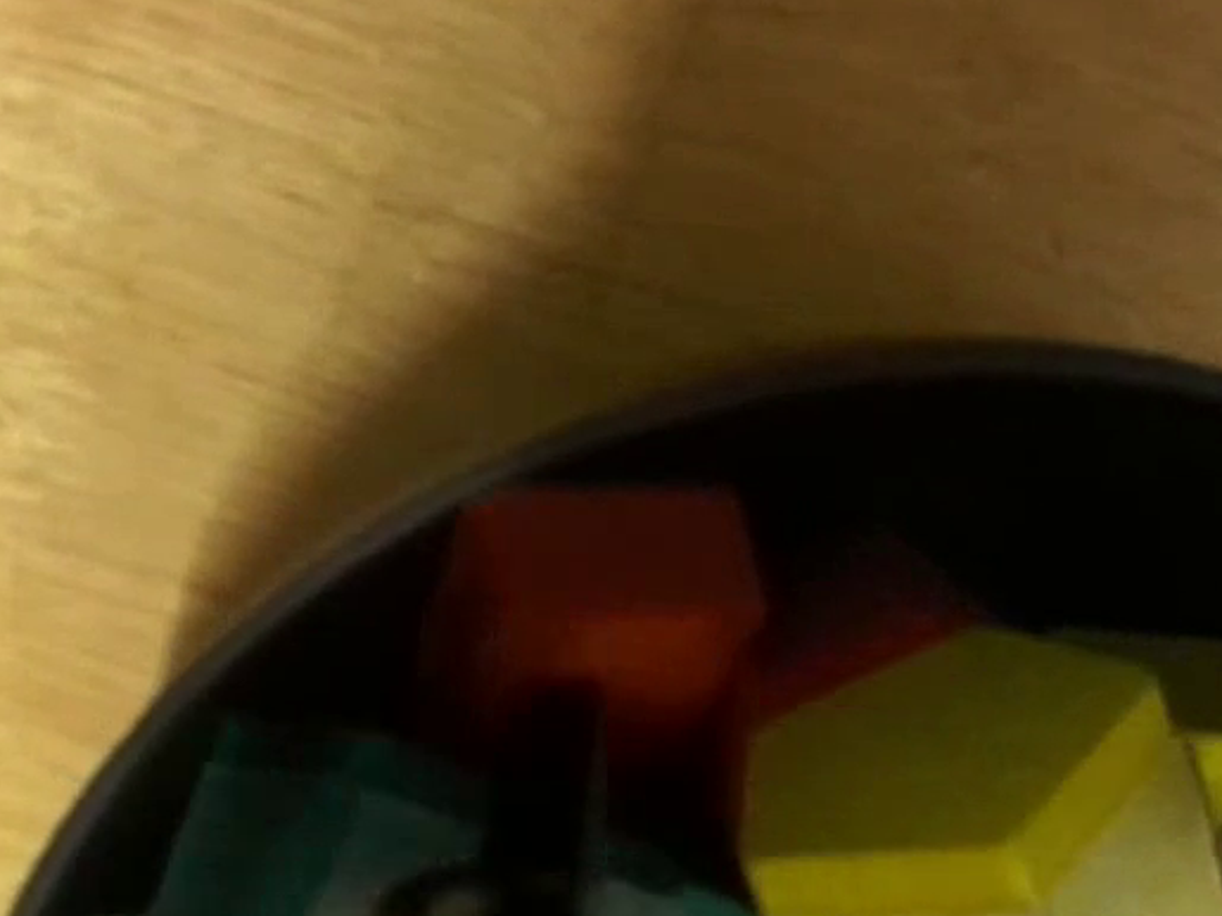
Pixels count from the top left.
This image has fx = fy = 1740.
<question>If you removed whichever of the red block at (599, 594) or the yellow block at (938, 784) is further right in the image, which would remain?</question>
<answer>The red block.</answer>
<question>Suppose the image were accidentally flipped top-to-bottom. On which side of centre would the yellow block at (938, 784) then be, left or right?</question>
<answer>Right.</answer>
